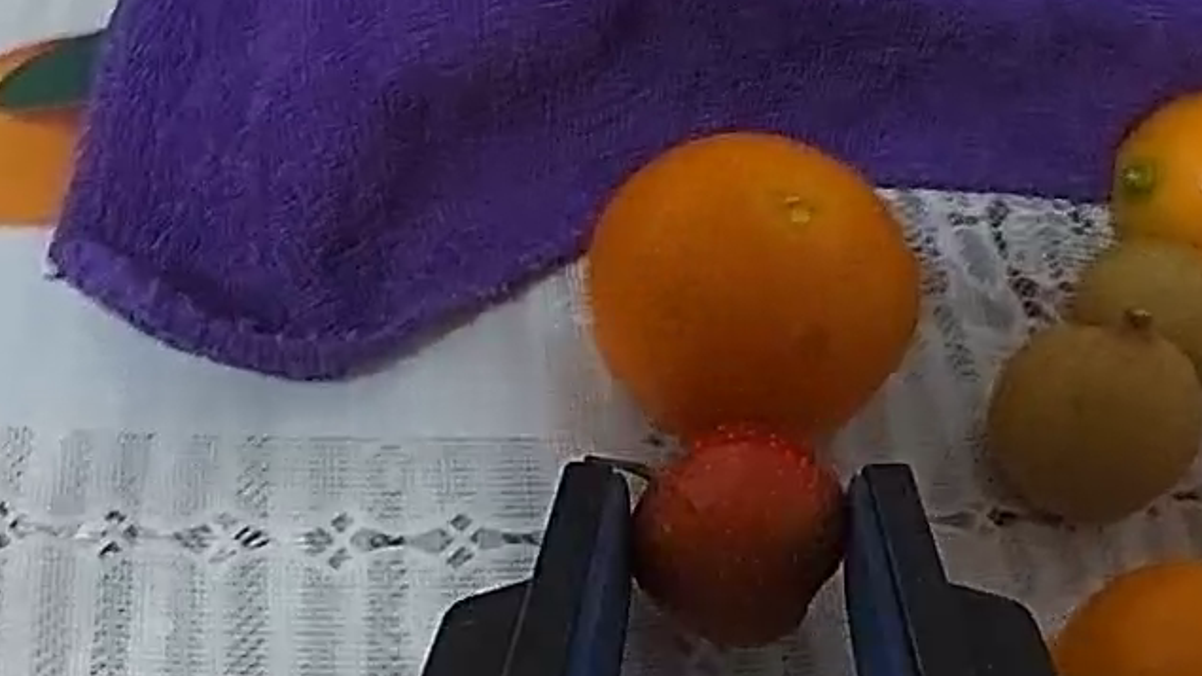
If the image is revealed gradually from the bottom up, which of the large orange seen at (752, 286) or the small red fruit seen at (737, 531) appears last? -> the large orange
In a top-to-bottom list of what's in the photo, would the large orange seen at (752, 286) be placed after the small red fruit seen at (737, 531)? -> no
